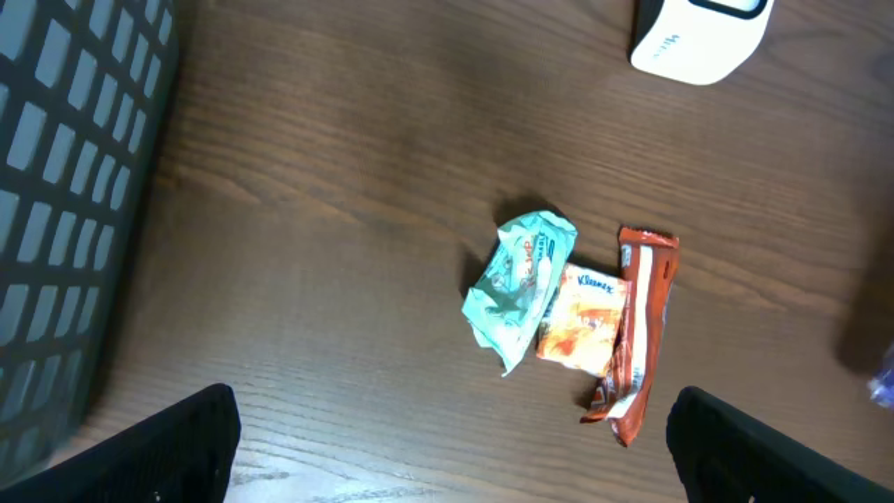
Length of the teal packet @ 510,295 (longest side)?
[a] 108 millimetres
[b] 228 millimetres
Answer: a
